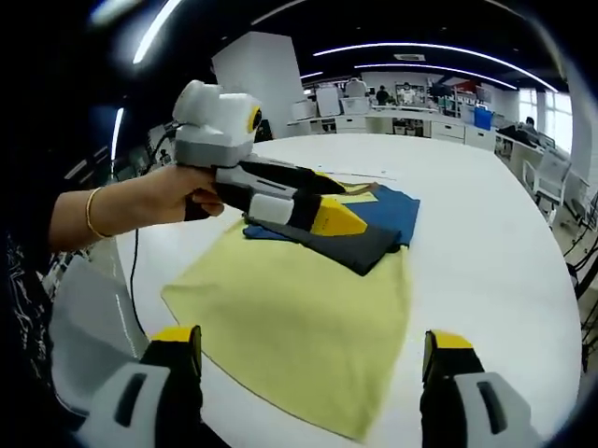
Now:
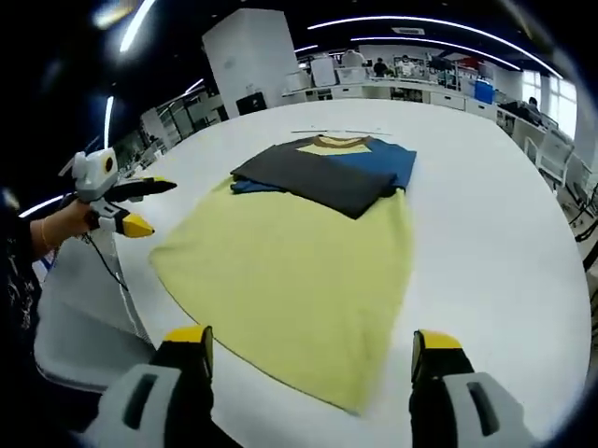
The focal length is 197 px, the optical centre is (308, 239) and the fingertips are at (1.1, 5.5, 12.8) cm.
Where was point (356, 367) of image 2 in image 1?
[359, 406]
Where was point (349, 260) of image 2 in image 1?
[357, 316]
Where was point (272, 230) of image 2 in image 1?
[285, 282]
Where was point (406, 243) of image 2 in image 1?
[408, 298]
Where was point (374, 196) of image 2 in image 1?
[380, 253]
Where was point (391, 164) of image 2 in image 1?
[396, 217]
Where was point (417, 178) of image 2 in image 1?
[420, 230]
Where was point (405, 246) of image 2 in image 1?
[407, 302]
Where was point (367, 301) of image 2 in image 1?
[371, 352]
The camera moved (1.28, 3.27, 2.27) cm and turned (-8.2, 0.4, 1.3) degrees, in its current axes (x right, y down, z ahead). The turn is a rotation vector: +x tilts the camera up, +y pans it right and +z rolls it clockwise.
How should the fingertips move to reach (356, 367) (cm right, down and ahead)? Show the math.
Match in image 1: (359, 406)
Lens distortion: too large to triangulate
Estimated depth ≈ 11.6 cm
Right of the camera ≈ 3.4 cm
Down from the camera ≈ 9.1 cm
Offset = (right, down, depth) − fingertips = (3.4, 9.1, 11.6) − (1.1, 5.5, 12.8) = (2.3, 3.6, -1.2) cm
Between the fingers? no
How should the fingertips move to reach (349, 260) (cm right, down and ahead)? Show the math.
Match in image 1: (357, 316)
Lens distortion: too large to triangulate
Estimated depth ≈ 18.2 cm
Right of the camera = (x − centre x) × depth / focal length = (349 − 308) × 18.2 / 197 = 3.8 cm
Down from the camera = (y − centre y) × depth / focal length = (260 − 239) × 18.2 / 197 = 1.9 cm
Offset = (right, down, depth) − fingertips = (3.8, 1.9, 18.2) − (1.1, 5.5, 12.8) = (2.7, -3.6, 5.4) cm
Between the fingers? no
